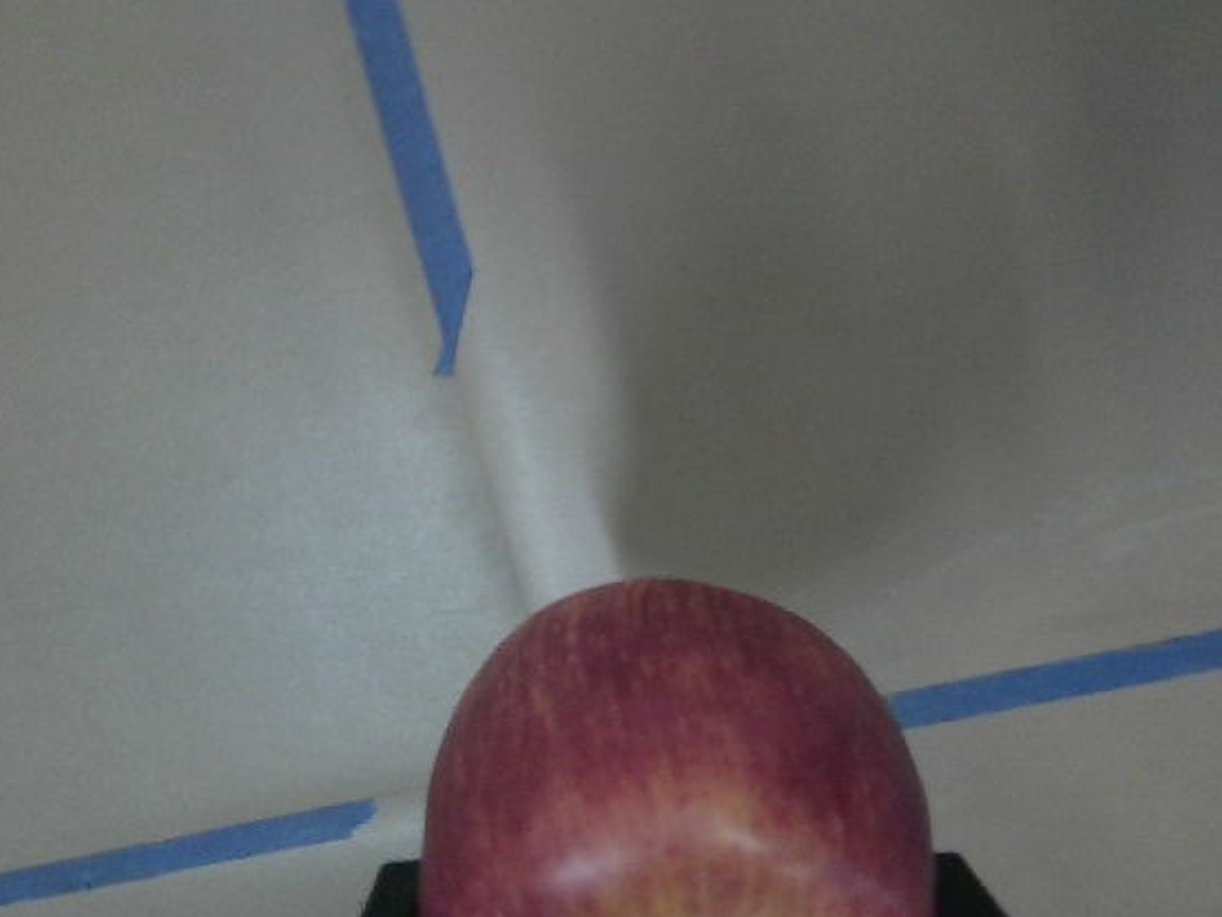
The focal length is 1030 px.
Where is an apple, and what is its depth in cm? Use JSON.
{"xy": [678, 862], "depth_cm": 11.8}
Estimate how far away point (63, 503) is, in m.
0.23
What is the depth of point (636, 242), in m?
0.20
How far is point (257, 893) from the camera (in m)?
0.27
